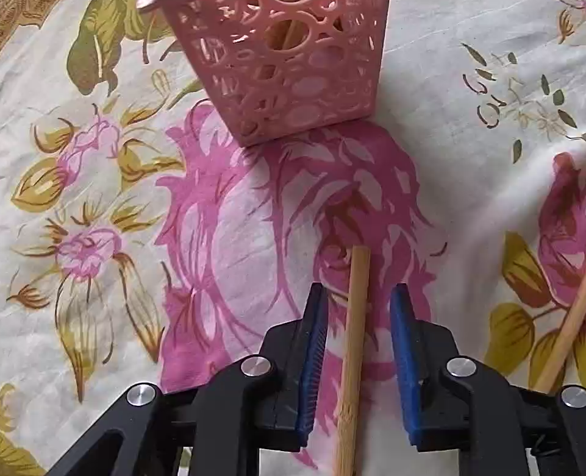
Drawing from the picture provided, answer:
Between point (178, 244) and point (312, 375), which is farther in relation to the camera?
point (178, 244)

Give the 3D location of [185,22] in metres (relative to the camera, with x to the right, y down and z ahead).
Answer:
(-0.034, -0.060, 0.093)

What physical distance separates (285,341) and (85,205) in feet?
0.49

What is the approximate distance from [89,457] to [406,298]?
0.322 feet

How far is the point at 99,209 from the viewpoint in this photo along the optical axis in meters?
0.18

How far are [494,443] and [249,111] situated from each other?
140 millimetres

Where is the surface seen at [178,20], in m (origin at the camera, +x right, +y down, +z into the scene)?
(-0.035, -0.060, 0.091)

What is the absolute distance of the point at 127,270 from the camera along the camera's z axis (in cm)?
17.0

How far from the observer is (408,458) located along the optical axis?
0.434 feet

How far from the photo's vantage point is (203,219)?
0.560ft

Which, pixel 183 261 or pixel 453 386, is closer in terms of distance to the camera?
pixel 453 386

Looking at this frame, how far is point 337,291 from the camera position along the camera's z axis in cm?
15.4

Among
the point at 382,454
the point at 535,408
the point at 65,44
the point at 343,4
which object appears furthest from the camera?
the point at 65,44

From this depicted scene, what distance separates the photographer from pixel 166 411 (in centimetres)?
7.1

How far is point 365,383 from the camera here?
0.14 metres

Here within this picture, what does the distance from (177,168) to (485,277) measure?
5.99 inches

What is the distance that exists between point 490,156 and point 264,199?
108 mm

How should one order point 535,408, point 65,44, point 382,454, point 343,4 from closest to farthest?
point 535,408
point 343,4
point 382,454
point 65,44

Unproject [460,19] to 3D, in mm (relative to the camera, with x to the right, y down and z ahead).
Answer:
(95, -129, 179)

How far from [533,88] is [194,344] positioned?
215 mm

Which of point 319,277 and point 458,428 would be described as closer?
point 458,428

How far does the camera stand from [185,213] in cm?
17.3

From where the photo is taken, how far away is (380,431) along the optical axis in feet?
0.45
